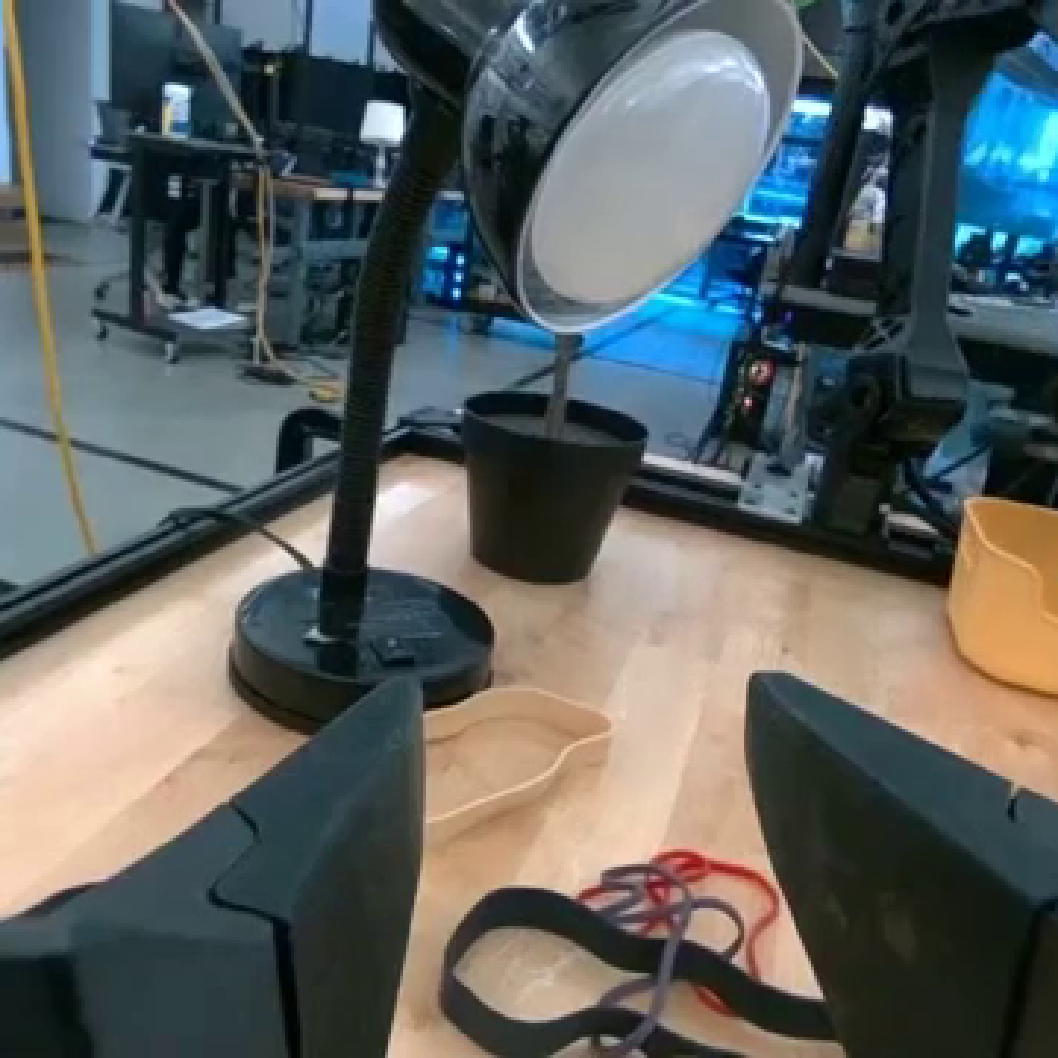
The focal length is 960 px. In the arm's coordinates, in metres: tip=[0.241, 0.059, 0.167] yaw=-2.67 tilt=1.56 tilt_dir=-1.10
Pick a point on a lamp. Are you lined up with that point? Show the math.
Lamp: pixel (606, 104)
Spot straight below the gripper: below the image
Offset right in the image ≈ 0.011 m
Offset up in the image ≈ 0.213 m
Image right, in the arm's axes = (cos(yaw), sin(yaw)) = (cos(-2.67), sin(-2.67)) = (-0.891, -0.454)
Image up, in the arm's axes = (-sin(yaw), cos(yaw)) = (0.454, -0.891)
Move = offset right * image right + offset up * image up = 0.011 * (-0.891, -0.454) + 0.213 * (0.454, -0.891) = (0.087, -0.195) m
Target = tip + move = (0.241, 0.059) + (0.087, -0.195) = (0.328, -0.136) m
Distance to move = sqrt(0.087^2 + (-0.195)^2) = 0.214 m
Lined up (within 0.02 m)? 0.214 >= 0.02, so no
